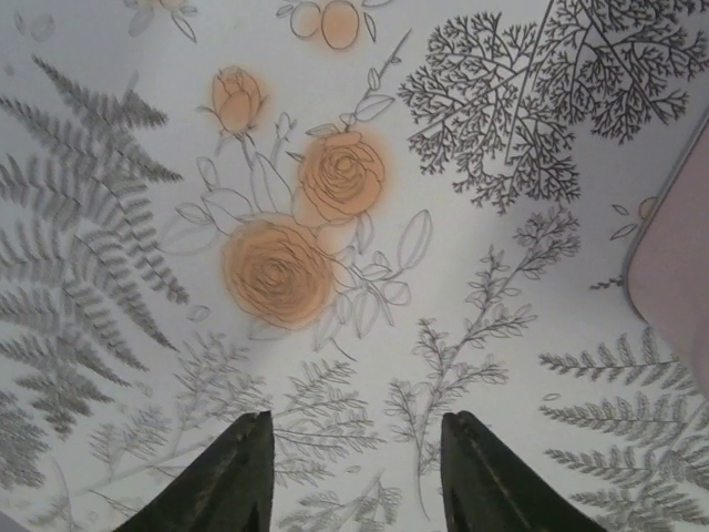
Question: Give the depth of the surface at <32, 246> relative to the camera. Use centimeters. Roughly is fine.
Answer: 18 cm

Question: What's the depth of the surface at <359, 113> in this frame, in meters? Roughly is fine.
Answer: 0.14 m

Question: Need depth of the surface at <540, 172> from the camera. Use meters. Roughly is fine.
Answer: 0.14 m

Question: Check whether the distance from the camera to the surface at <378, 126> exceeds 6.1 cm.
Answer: yes

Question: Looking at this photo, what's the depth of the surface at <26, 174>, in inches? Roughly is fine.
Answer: 7 in

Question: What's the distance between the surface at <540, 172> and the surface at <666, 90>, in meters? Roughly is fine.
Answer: 0.04 m

